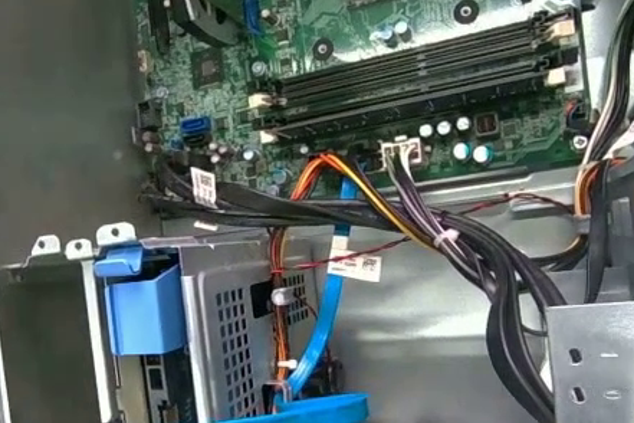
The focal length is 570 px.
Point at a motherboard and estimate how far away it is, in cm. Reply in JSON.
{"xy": [368, 36], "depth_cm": 30.2}
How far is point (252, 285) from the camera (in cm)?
25.7
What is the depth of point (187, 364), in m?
0.214
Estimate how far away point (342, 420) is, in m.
0.180
